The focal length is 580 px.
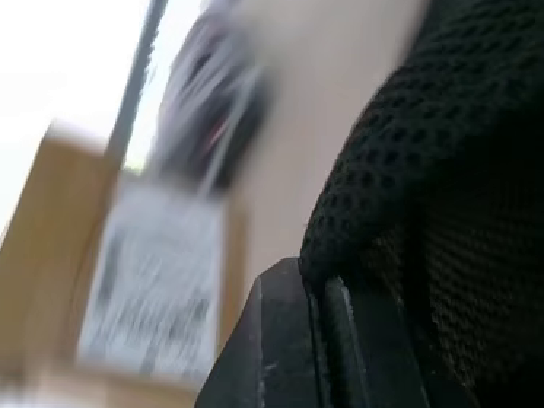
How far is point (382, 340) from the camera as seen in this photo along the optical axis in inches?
2.55

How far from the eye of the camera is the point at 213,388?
62 mm

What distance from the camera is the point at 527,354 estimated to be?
88mm

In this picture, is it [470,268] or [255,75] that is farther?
[255,75]

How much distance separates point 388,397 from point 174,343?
0.27 m

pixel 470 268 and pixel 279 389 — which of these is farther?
pixel 470 268

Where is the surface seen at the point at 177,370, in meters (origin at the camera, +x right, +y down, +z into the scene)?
(-0.052, 0.091, 0.307)

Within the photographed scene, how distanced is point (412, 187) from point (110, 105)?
93.1 cm

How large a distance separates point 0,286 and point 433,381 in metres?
0.27

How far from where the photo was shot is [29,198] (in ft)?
1.03

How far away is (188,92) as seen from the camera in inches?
17.72

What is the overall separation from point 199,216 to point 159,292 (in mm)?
69

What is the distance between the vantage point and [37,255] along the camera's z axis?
0.977 feet

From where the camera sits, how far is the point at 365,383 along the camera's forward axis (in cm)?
6.0

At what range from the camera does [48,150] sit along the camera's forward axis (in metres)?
0.34

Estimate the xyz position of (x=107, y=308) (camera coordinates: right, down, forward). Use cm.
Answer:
(-8.8, 5.6, 30.2)

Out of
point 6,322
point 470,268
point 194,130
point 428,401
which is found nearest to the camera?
point 428,401

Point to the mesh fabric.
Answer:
(518, 171)
